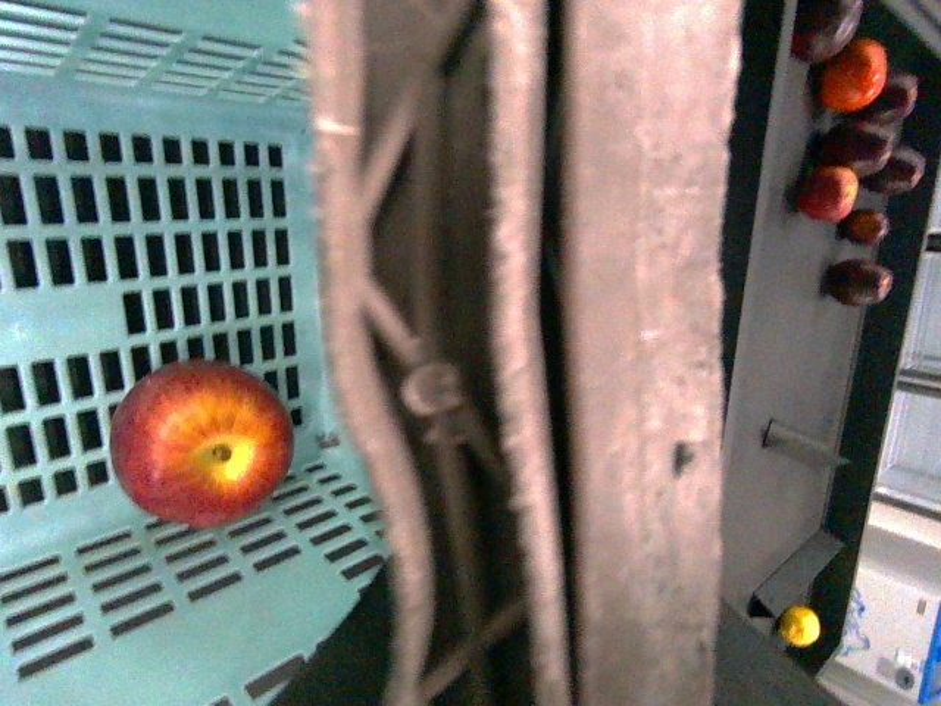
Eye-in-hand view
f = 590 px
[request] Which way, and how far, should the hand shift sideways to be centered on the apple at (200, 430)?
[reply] 13.1 cm to the left
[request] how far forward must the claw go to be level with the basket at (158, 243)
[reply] 19.9 cm
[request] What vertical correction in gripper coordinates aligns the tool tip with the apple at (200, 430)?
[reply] 9.1 cm down
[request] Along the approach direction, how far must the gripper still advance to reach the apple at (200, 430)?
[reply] 13.7 cm
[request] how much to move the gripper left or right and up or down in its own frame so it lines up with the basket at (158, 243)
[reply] 16.1 cm to the left, 2.4 cm down
